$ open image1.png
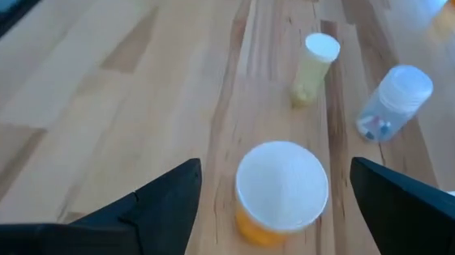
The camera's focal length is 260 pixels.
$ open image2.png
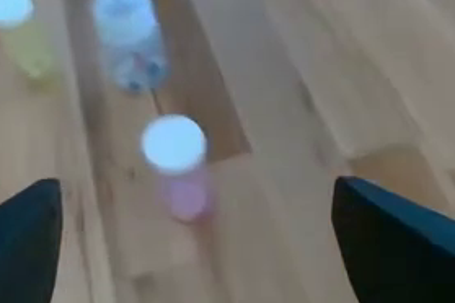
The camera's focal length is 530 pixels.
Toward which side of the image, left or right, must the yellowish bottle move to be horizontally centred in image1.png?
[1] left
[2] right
1
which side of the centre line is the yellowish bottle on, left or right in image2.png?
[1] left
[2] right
1
